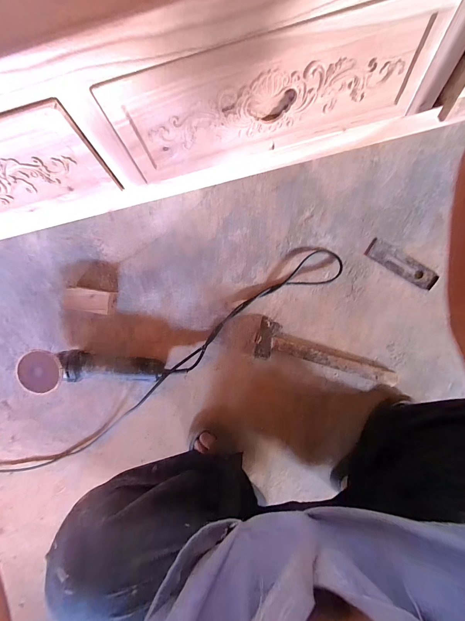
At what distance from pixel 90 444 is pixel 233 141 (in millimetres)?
743

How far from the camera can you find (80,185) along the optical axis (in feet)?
1.202

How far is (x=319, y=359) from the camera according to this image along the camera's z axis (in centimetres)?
59.4

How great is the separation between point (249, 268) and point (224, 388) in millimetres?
288

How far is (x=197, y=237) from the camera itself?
611 mm

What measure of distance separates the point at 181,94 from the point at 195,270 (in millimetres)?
365

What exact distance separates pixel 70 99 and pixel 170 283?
1.277 ft

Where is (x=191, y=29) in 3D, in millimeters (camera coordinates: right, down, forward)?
(-36, -248, 236)

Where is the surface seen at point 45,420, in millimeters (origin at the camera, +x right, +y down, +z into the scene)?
(-483, 285, 691)

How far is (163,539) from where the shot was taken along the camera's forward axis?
31.5cm

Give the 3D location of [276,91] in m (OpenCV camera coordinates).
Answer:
(0.049, -0.242, 0.296)

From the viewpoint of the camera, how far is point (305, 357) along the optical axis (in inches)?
23.58

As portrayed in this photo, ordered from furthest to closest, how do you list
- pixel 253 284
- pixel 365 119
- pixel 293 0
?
pixel 253 284, pixel 365 119, pixel 293 0

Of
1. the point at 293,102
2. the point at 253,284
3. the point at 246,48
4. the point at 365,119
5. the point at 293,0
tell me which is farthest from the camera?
the point at 253,284

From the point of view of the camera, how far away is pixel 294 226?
0.593m

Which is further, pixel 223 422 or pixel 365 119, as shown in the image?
pixel 223 422

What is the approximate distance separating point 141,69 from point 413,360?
69.3cm

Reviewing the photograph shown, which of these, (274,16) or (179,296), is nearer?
(274,16)

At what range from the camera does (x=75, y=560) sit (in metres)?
0.271

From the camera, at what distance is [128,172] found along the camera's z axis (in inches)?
14.28

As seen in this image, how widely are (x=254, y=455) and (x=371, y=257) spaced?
0.537 meters

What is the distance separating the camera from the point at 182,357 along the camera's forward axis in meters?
0.642
